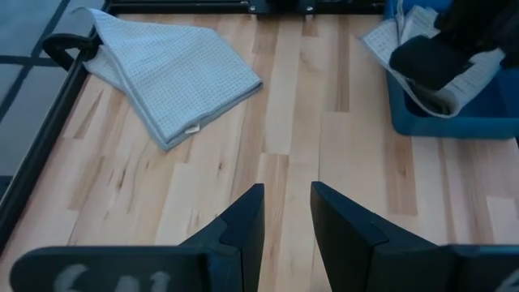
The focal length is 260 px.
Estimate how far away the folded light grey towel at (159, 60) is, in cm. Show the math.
True size ≈ 18.5 cm
Opposite edges: (125, 93), (195, 26)
Size in the image = √((195 - 125)² + (93 - 26)²) = 97 px
Distance from the camera = focal length × true size / size in the image = 260 × 18.5 / 97 = 49.6 cm
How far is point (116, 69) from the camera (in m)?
0.490
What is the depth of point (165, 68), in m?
0.480
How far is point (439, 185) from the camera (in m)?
0.358
